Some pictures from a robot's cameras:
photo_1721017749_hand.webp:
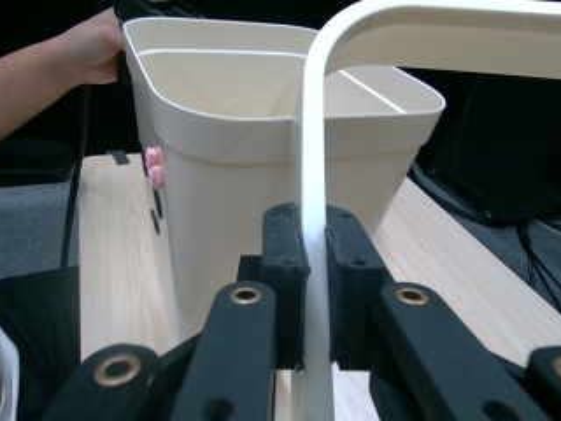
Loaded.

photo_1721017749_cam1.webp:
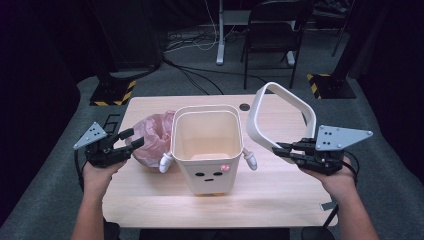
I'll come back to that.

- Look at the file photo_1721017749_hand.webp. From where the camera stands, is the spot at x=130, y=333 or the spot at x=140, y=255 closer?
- Comparing the spot at x=130, y=333 and the spot at x=140, y=255, the smaller distance from the camera belongs to the spot at x=130, y=333.
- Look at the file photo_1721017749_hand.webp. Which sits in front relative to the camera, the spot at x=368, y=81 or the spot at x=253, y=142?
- Between the spot at x=368, y=81 and the spot at x=253, y=142, the one more in the foreground is the spot at x=253, y=142.
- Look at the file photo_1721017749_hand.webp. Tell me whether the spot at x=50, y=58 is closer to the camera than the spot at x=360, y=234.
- no
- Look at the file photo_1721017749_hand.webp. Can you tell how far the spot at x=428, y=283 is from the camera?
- Measured from the camera, the spot at x=428, y=283 is 0.536 m away.
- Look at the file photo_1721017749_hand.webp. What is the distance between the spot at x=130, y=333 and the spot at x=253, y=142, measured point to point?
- The segment joining the spot at x=130, y=333 and the spot at x=253, y=142 has a length of 0.314 m.
